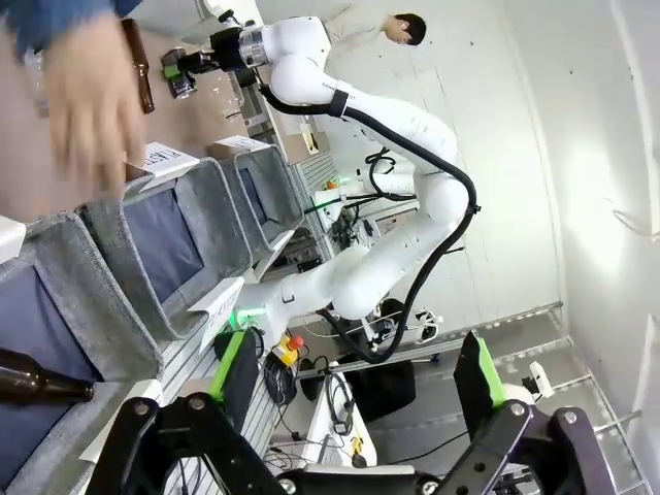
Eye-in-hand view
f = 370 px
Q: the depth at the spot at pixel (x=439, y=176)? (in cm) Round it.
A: Roughly 73 cm.
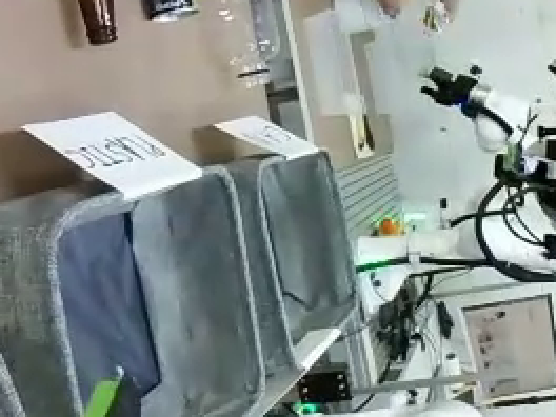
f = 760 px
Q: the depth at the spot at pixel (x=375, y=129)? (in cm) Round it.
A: Roughly 278 cm.
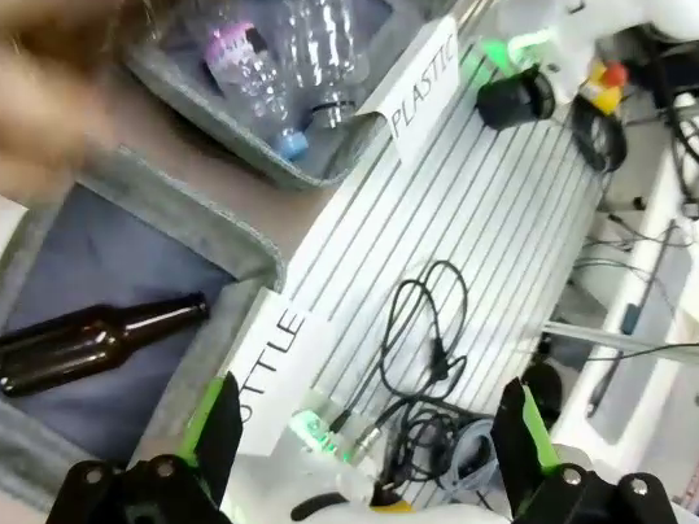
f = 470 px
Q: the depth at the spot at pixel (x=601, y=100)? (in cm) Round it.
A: Roughly 77 cm.
